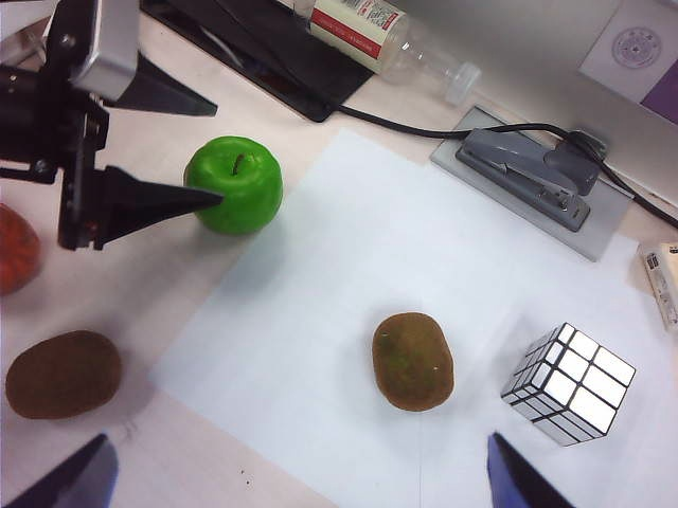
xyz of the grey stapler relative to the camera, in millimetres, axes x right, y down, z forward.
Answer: (184, -66, 436)
